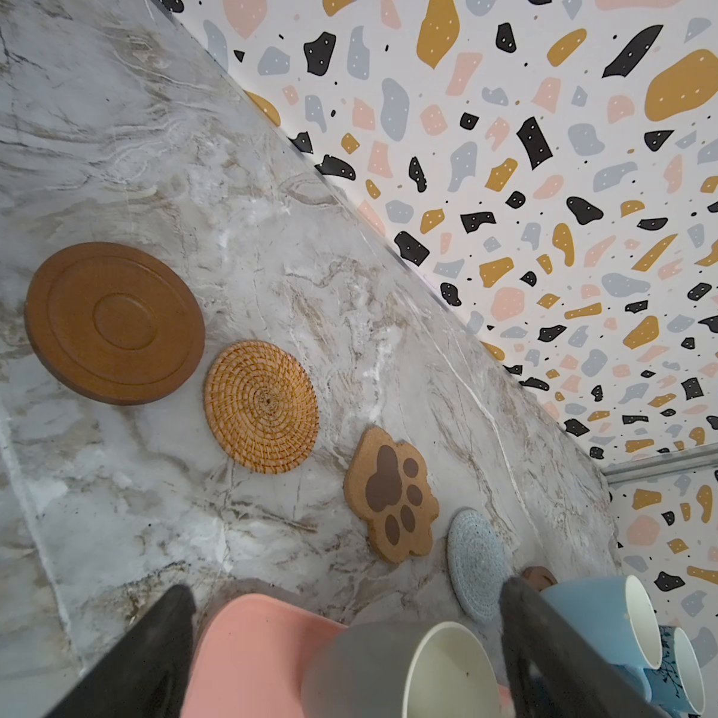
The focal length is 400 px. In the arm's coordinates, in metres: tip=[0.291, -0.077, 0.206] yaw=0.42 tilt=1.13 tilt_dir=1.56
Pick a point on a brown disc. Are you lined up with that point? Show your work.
Brown disc: pixel (113, 323)
Where the gripper would land, going straight down: (105, 618)
Gap right in the picture ~ -0.038 m
Gap up in the picture ~ 0.162 m
Picture right, in the arm's axes = (cos(yaw), sin(yaw)) = (cos(0.42), sin(0.42)) = (0.913, 0.408)
Picture up, in the arm's axes = (-sin(yaw), cos(yaw)) = (-0.408, 0.913)
Move = gap right * picture right + gap up * picture up = -0.038 * (0.913, 0.408) + 0.162 * (-0.408, 0.913) = (-0.101, 0.132) m
Goal = tip + move = (0.291, -0.077) + (-0.101, 0.132) = (0.190, 0.055) m
Length of the move = sqrt((-0.101)**2 + 0.132**2) = 0.166 m
Lined up (within 0.02 m)? 0.166 >= 0.02, so no
